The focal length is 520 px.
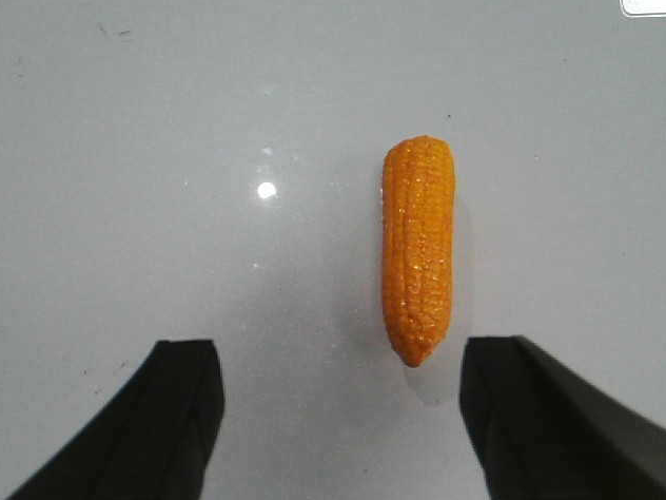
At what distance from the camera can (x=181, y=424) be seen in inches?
3.31

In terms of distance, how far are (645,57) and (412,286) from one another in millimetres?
252

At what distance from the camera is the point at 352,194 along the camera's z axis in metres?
0.348

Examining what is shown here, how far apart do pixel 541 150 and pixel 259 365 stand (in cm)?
22.9

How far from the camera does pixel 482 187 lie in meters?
0.340

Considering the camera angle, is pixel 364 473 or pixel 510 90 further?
pixel 510 90

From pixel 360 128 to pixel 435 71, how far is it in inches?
2.85

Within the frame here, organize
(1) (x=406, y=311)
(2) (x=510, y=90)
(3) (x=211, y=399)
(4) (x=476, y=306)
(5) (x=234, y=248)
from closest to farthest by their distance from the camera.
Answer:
1. (3) (x=211, y=399)
2. (1) (x=406, y=311)
3. (4) (x=476, y=306)
4. (5) (x=234, y=248)
5. (2) (x=510, y=90)

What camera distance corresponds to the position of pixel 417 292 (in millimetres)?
273

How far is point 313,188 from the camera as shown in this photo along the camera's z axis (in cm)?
35.4

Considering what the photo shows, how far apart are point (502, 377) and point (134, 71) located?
0.407 metres

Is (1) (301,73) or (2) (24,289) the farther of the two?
(1) (301,73)

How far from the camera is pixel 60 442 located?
304 mm

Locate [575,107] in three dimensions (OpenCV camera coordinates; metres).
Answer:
(0.166, -0.097, 0.356)

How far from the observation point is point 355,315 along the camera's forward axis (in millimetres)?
315

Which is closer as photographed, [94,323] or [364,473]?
[364,473]

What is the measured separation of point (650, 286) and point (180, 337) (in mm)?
279

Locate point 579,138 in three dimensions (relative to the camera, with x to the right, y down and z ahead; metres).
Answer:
(0.163, -0.074, 0.346)

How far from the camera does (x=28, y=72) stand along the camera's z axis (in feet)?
1.401

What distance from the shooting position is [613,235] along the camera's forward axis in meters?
0.317

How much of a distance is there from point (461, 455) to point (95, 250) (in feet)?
0.859

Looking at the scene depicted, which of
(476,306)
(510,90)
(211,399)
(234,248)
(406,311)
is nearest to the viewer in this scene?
(211,399)

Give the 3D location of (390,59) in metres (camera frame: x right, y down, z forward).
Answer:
(0.043, -0.144, 0.391)
